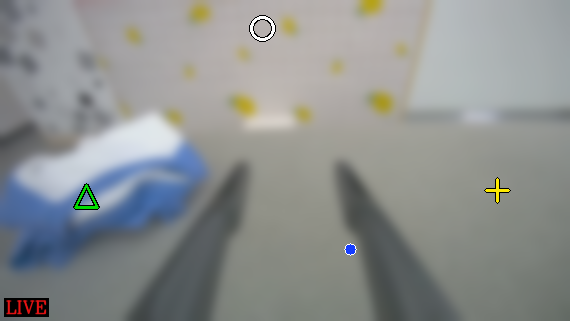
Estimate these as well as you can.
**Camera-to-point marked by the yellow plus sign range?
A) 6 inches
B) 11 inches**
B) 11 inches

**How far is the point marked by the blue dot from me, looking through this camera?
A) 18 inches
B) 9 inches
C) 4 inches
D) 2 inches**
B) 9 inches

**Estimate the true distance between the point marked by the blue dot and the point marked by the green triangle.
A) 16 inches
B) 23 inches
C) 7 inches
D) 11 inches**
D) 11 inches

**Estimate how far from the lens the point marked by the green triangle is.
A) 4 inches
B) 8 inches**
B) 8 inches

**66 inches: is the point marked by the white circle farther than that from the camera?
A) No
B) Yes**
A) No

